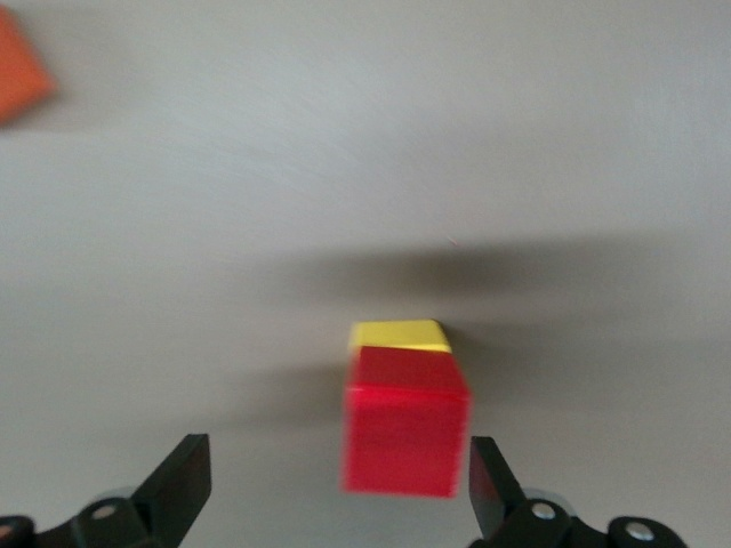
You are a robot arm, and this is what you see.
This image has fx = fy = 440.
The physical width of the red block located at x=407, y=396 comes out to 5 centimeters.
The camera is separated from the red block located at x=407, y=396 by 17 centimeters.
The camera is separated from the small matte bright-yellow cube by 25 centimeters.
